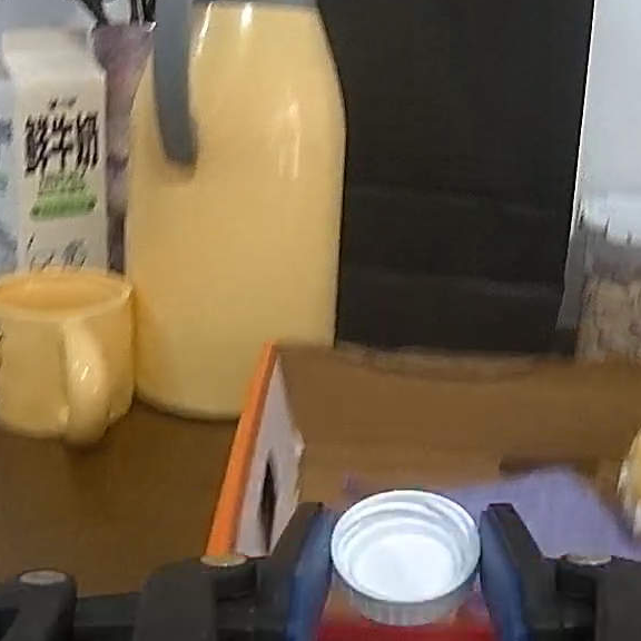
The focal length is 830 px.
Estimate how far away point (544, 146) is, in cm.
59.8
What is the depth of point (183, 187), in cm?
46.6
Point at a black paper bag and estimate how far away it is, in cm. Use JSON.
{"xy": [460, 134], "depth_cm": 60.3}
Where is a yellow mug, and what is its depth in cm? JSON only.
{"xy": [59, 351], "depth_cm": 43.7}
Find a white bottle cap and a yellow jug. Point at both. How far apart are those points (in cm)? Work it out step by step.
White bottle cap: pixel (406, 556), depth ≈ 13.9 cm
Yellow jug: pixel (237, 245), depth ≈ 48.0 cm
Difference across the image ≈ 13.1 cm
Depth difference = 48.0 - 13.9 = 34.1 cm
Straight-line distance = √(difference across the image² + depth difference²) = √(13.1² + 34.1²) = 36.5 cm
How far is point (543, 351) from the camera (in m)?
0.644
